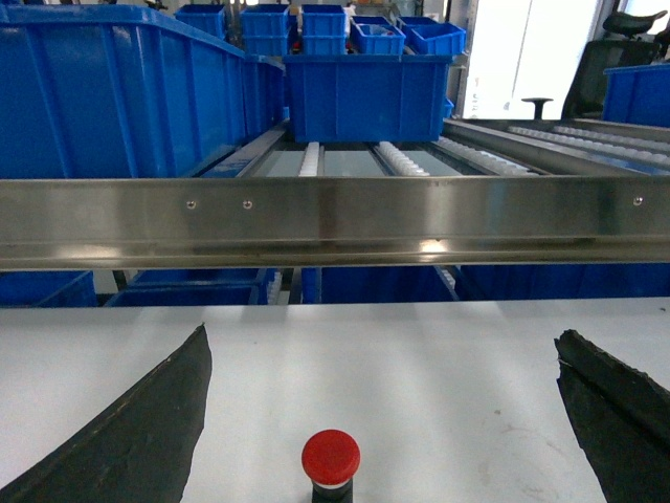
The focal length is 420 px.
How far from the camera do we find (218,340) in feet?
1.527

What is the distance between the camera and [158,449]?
0.077 metres

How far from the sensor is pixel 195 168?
1.732 feet

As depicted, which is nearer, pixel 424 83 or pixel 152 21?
pixel 152 21

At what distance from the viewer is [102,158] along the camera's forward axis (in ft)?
1.341

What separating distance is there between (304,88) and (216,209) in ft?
1.710

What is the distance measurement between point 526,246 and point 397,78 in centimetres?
53.4

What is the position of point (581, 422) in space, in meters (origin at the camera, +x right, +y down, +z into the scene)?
(0.052, 0.036, 0.091)

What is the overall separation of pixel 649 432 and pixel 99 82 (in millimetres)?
454

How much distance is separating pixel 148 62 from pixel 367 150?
0.562m

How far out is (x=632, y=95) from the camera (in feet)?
3.806

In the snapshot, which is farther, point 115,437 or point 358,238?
point 358,238

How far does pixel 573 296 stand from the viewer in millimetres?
829

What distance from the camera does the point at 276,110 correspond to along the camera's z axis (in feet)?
3.187

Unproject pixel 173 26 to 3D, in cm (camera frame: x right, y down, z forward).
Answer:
(-17.2, -23.5, 42.2)

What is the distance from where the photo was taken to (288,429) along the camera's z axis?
367mm

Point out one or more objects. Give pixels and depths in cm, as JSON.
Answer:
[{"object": "red button", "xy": [332, 457], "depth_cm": 27.0}]

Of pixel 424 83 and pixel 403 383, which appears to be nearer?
pixel 403 383
